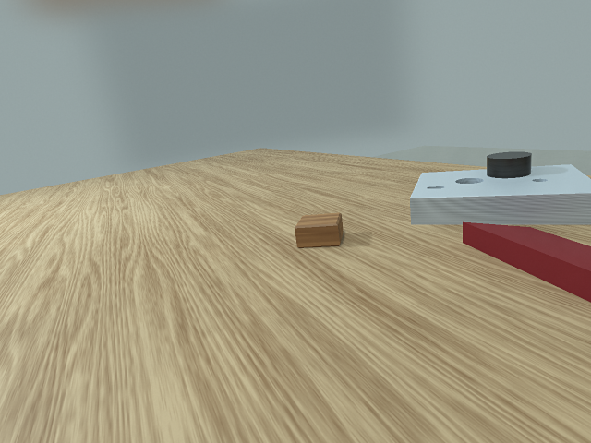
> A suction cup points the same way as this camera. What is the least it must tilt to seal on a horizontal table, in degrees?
73
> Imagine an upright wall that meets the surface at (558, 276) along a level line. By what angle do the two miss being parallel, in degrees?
0
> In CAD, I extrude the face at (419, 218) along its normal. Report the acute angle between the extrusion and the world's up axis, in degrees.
90
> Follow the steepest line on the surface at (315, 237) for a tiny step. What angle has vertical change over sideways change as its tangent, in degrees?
90
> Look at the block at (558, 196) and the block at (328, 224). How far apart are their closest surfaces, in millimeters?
61
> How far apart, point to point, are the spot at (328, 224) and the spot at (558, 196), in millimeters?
177
